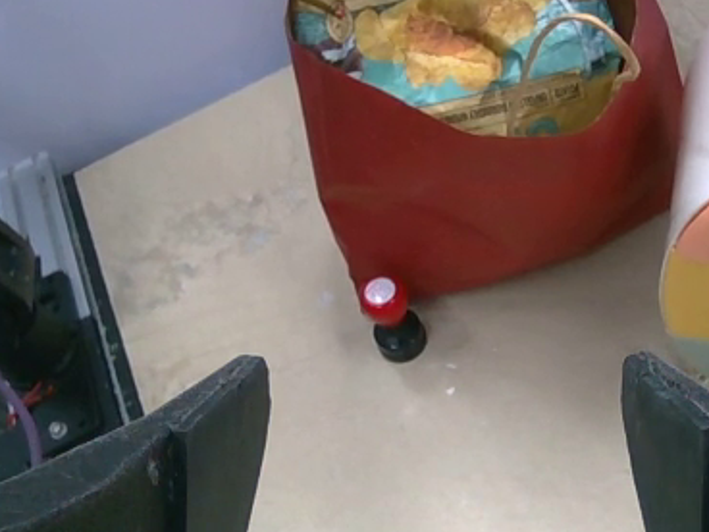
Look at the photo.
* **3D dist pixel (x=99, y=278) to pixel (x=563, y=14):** 514mm
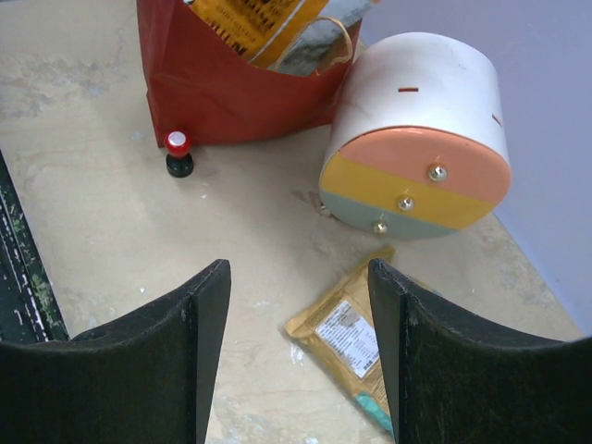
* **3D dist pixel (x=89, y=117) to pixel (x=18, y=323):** 322mm
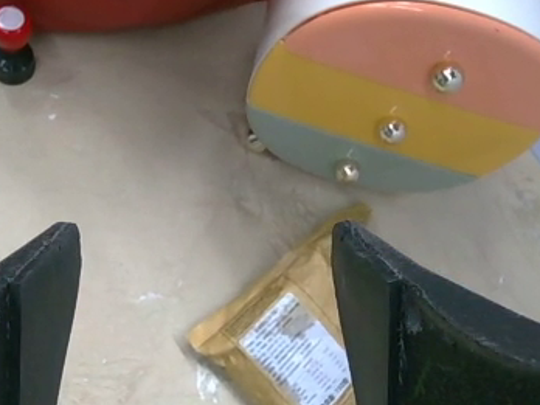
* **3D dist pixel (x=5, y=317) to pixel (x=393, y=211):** 558mm
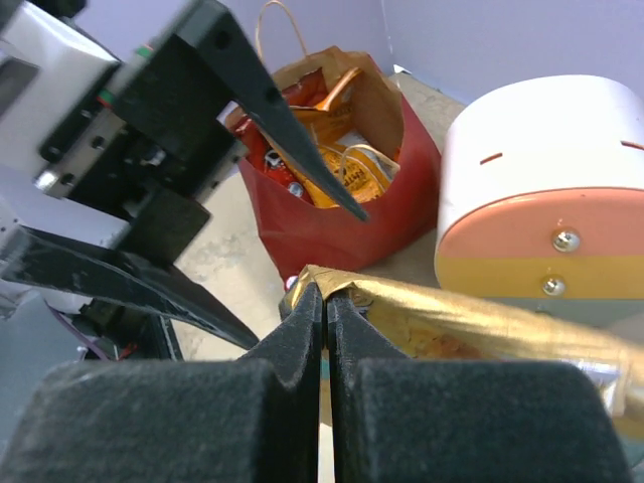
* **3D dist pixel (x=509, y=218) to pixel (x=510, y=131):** 97mm
